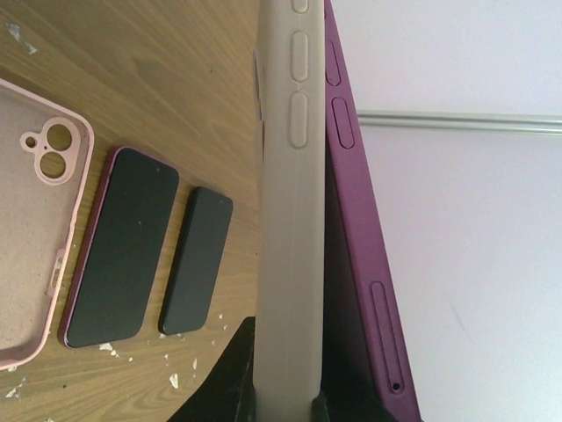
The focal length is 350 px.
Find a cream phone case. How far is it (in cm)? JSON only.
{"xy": [290, 48], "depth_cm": 6.9}
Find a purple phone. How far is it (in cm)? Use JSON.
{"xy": [363, 330], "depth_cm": 6.3}
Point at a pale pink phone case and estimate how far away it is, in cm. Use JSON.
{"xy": [39, 204], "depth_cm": 20.1}
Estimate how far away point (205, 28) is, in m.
0.321
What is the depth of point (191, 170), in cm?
33.3
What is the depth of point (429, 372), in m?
0.687
